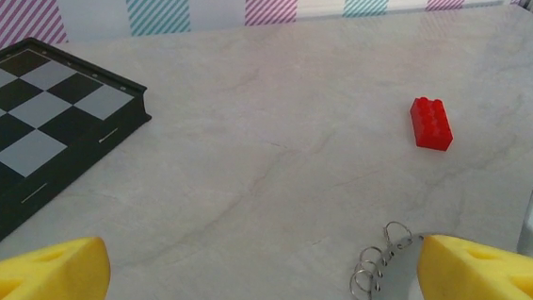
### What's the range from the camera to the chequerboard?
34.8 centimetres

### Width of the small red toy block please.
3.5 centimetres

